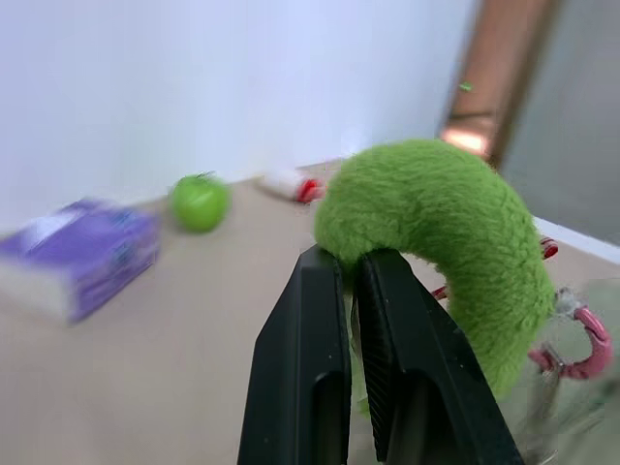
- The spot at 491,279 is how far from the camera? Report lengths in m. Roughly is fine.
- Depth: 0.09m.
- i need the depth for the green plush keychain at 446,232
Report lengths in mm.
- It's about 87mm away.
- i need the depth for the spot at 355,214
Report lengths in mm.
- About 84mm from the camera.
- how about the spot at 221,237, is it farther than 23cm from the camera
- yes
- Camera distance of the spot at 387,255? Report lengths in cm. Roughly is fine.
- Around 8cm.
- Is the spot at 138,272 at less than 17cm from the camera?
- no
